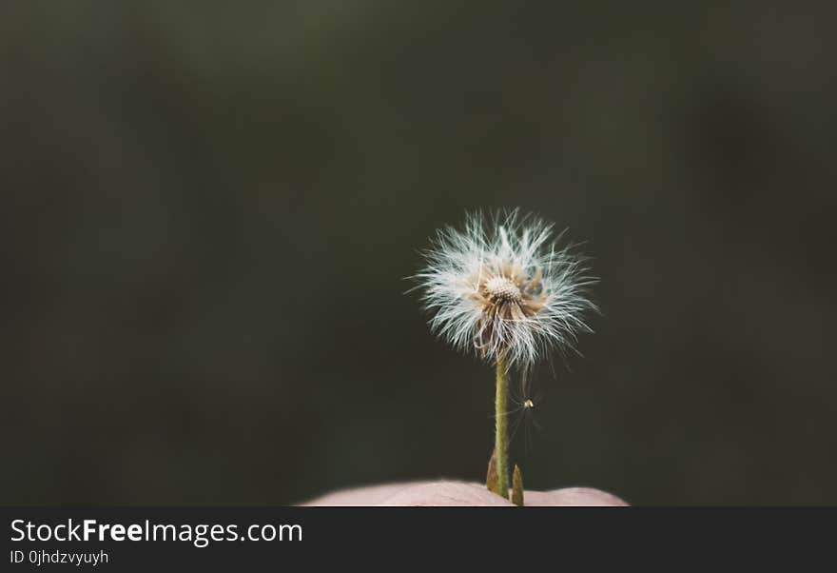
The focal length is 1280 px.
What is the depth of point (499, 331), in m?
0.187
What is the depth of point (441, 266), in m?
0.205
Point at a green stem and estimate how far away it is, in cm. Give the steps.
Pixel: (501, 426)
Endpoints: (501, 354), (501, 495)
Span in pixels = 495 - 354 = 141 px
Real span: about 2.0 cm
Depth = focal length * real span / span in pixels = 1280 * 2.0 / 141 = 18.2 cm
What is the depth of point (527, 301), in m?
0.193
